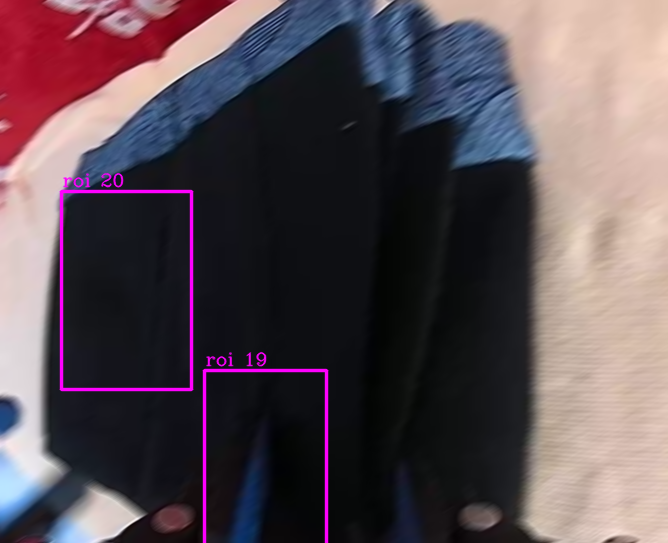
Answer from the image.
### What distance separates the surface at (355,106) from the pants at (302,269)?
0.050 m

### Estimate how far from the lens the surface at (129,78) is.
0.427 m

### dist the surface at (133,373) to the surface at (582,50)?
0.226 m

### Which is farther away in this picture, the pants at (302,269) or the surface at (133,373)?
the surface at (133,373)

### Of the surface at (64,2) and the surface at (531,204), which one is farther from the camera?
the surface at (64,2)

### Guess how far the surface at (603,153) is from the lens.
0.146 m

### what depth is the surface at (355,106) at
0.140 m

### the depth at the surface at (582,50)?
0.155 m

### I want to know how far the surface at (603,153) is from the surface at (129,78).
0.432 m

